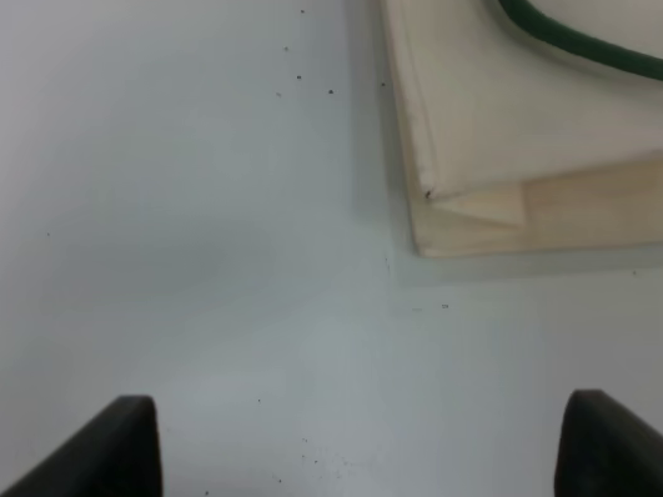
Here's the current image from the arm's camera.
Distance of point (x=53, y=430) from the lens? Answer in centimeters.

Estimated at 35.4 cm.

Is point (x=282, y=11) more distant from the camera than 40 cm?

Yes

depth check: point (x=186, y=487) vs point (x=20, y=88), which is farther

That's point (x=20, y=88).

